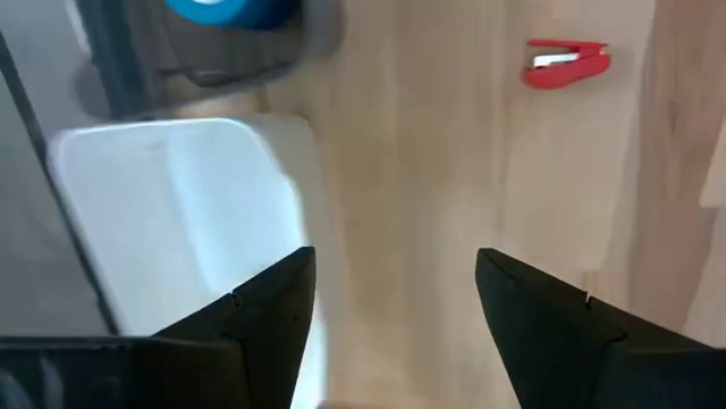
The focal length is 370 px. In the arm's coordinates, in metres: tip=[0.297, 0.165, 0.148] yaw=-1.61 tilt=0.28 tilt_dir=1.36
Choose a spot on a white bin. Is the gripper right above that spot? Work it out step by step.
White bin: at (195, 197)
Where the gripper would land: (442, 173)
Offset right in the picture ≈ -0.189 m
Offset up in the picture ≈ -0.025 m
Picture right, in the arm's axes = (cos(yaw), sin(yaw)) = (cos(-1.61), sin(-1.61)) = (-0.039, -0.999)
Picture up, in the arm's axes = (-sin(yaw), cos(yaw)) = (0.999, -0.039)
Move = offset right × picture right + offset up × picture up = -0.189 × (-0.039, -0.999) + (-0.025) × (0.999, -0.039) = (-0.018, 0.190) m
Target = tip + move = (0.297, 0.165) + (-0.018, 0.190) = (0.279, 0.355) m
Distance to move = √((-0.018)² + 0.190²) = 0.191 m
Lined up (within 0.02 m)? 0.191 ≥ 0.02, so no
